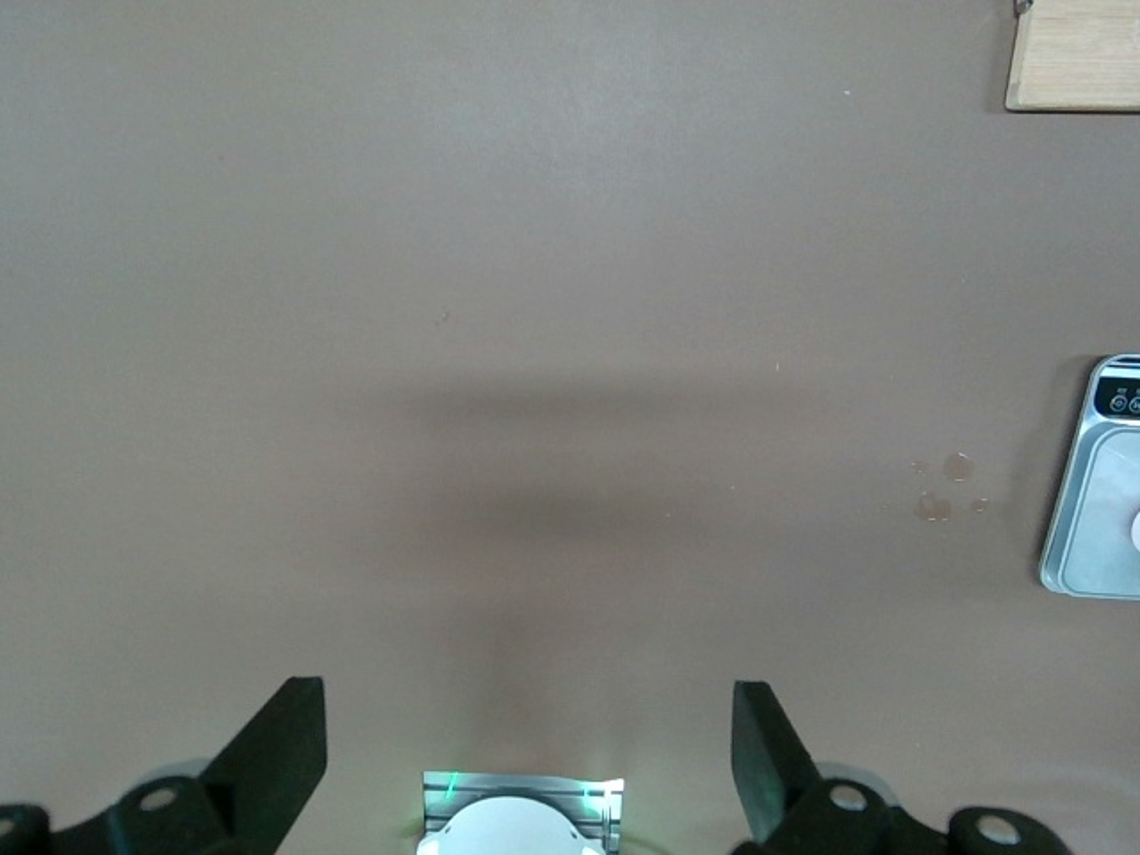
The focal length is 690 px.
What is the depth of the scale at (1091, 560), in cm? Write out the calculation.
Actual size ≈ 18.0 cm
Edge pixels: (1090, 378), (1090, 595)
Apparent size = 595 − 378 = 217 px
Depth = focal length × actual size ÷ apparent size = 690 × 18.0 ÷ 217 = 57.2 cm
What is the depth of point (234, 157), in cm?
51.0
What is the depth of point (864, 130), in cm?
49.4
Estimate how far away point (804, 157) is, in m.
0.50
